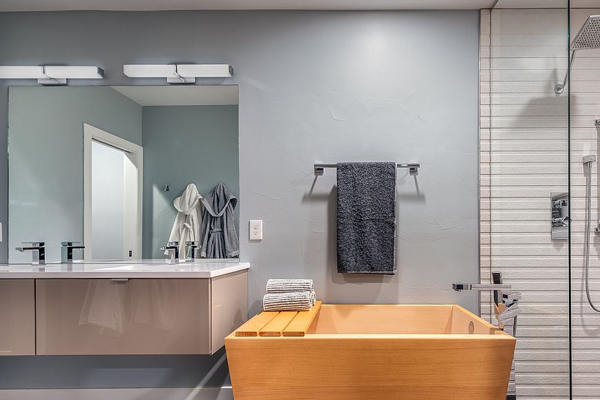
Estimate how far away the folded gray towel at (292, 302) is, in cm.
209.0
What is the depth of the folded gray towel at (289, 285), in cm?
214.3
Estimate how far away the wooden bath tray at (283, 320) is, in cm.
172.0
